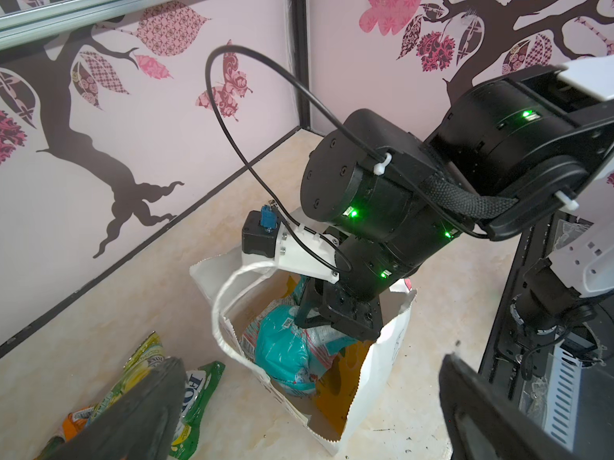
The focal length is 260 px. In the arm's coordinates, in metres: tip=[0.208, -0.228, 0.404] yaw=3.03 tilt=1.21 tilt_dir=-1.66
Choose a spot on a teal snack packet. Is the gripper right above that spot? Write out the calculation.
Teal snack packet: pixel (282, 348)
Where the gripper would land: (325, 454)
Error right in the image ≈ -0.041 m
Error up in the image ≈ 0.075 m
Image right, in the arm's axes = (cos(yaw), sin(yaw)) = (cos(3.03), sin(3.03)) = (-0.994, 0.111)
Image up, in the arm's axes = (-sin(yaw), cos(yaw)) = (-0.111, -0.994)
Move = error right × image right + error up × image up = -0.041 × (-0.994, 0.111) + 0.075 × (-0.111, -0.994) = (0.032, -0.079) m
Target = tip + move = (0.208, -0.228) + (0.032, -0.079) = (0.240, -0.307) m
Length of the move = √(0.032² + (-0.079)²) = 0.085 m
Lined up (within 0.02 m)? 0.085 ≥ 0.02, so no
